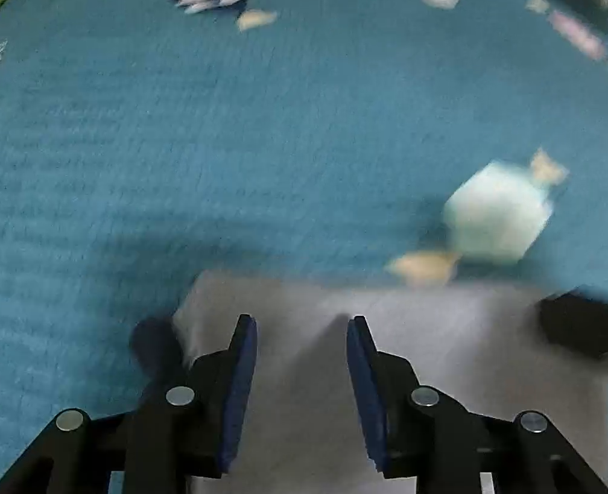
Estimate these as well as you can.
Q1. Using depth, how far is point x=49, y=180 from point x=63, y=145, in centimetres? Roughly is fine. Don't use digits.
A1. Three centimetres.

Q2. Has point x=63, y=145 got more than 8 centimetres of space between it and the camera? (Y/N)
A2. Y.

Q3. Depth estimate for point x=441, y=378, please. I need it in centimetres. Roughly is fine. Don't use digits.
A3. Fourteen centimetres.

